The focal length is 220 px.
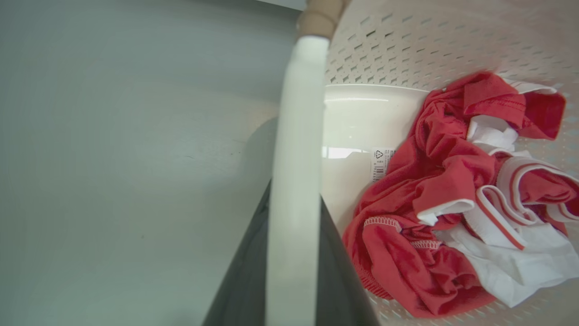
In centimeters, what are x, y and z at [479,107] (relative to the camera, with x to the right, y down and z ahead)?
(15.9, -4.7, 18.0)

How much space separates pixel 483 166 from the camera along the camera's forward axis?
0.523 feet

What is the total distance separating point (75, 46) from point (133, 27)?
4.7cm

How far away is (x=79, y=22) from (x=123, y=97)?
0.210ft

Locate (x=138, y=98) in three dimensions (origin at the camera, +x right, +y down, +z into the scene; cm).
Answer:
(-12.1, -5.2, 17.6)

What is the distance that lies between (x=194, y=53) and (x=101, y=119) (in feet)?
0.302

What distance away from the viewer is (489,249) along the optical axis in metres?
0.159

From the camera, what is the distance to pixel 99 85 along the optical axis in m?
0.172

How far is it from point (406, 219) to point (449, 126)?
89mm

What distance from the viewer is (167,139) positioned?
183 millimetres

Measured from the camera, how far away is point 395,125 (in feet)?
0.706

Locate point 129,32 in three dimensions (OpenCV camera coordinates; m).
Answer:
(-0.123, -0.100, 0.168)

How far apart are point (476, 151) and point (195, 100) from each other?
22.6 cm

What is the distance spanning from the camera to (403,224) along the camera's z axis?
0.547 feet

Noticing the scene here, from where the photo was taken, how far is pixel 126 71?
172 mm

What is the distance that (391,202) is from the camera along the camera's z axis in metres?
0.176

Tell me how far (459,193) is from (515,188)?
5.3 centimetres

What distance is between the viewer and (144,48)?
0.171 metres
